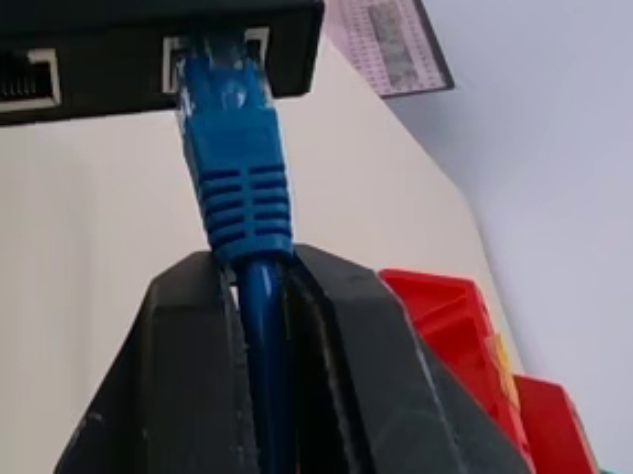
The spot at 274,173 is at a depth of 10 centimeters.
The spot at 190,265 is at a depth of 9 centimeters.
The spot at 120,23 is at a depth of 10 centimeters.
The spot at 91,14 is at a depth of 10 centimeters.
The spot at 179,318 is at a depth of 8 centimeters.
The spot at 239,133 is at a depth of 10 centimeters.
